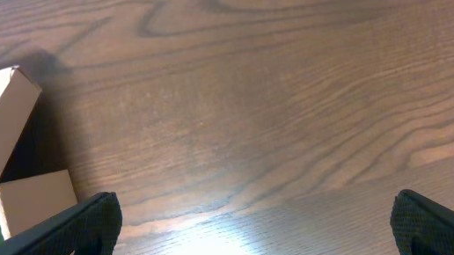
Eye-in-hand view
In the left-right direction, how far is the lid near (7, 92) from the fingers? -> Left by 26.8 cm.
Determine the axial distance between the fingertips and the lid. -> 21.0 cm.
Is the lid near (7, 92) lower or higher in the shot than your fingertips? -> Higher.
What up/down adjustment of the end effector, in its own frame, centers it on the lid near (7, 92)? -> Down by 4.0 cm.
